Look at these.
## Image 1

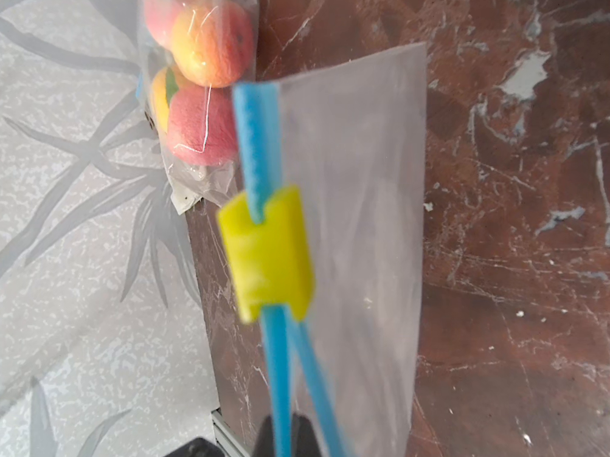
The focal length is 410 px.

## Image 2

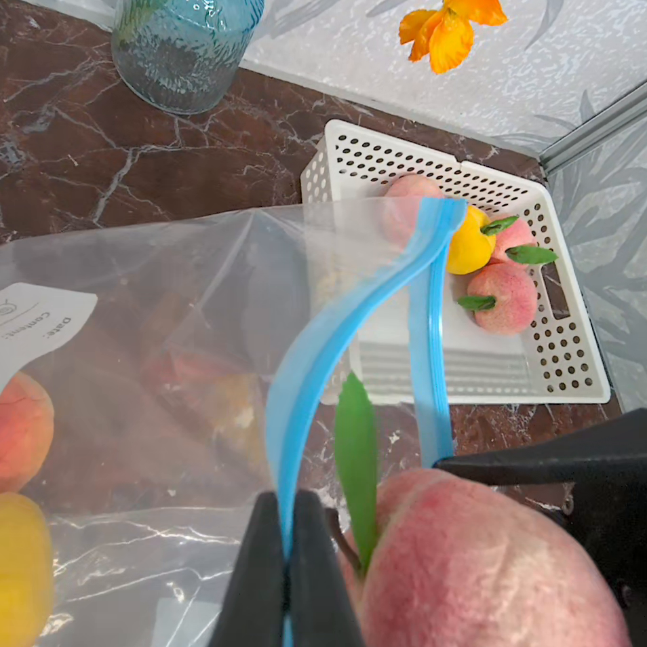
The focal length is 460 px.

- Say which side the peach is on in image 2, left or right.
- Right
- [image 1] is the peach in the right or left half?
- Left
